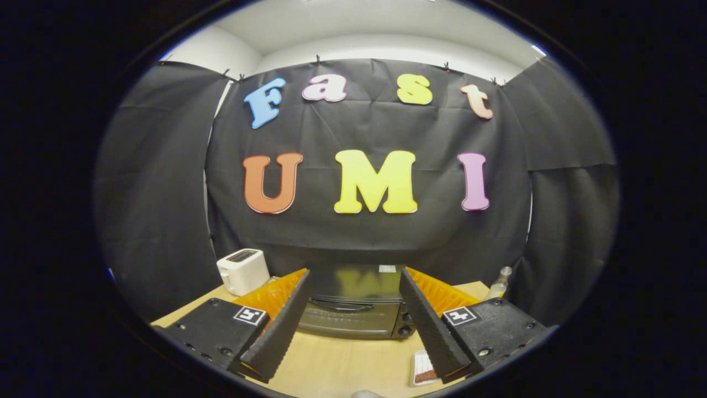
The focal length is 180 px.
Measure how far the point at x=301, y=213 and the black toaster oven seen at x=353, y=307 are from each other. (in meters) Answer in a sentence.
The Euclidean distance from the point at x=301, y=213 to the black toaster oven seen at x=353, y=307 measures 0.520 m.
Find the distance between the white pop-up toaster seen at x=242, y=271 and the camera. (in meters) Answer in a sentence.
The distance between the lens and the white pop-up toaster seen at x=242, y=271 is 0.479 m.
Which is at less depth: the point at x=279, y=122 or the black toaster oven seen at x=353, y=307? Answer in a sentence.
In the comparison between the point at x=279, y=122 and the black toaster oven seen at x=353, y=307, the closer to the camera is the black toaster oven seen at x=353, y=307.
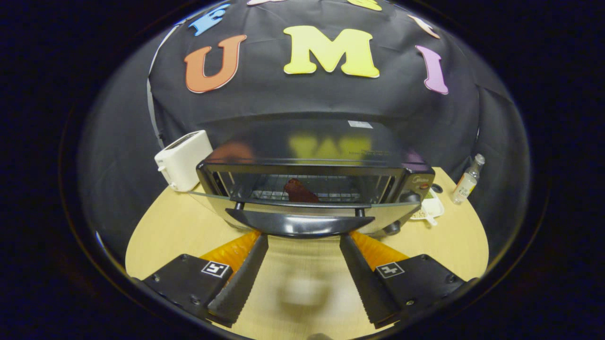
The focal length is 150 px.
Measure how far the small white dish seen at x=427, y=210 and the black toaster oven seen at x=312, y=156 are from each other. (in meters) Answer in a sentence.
The Euclidean distance from the small white dish seen at x=427, y=210 to the black toaster oven seen at x=312, y=156 measures 0.350 m.
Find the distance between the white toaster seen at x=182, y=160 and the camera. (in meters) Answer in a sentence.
The distance between the lens and the white toaster seen at x=182, y=160 is 0.338 m.
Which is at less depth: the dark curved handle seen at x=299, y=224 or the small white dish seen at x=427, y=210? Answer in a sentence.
In the comparison between the dark curved handle seen at x=299, y=224 and the small white dish seen at x=427, y=210, the closer to the camera is the dark curved handle.
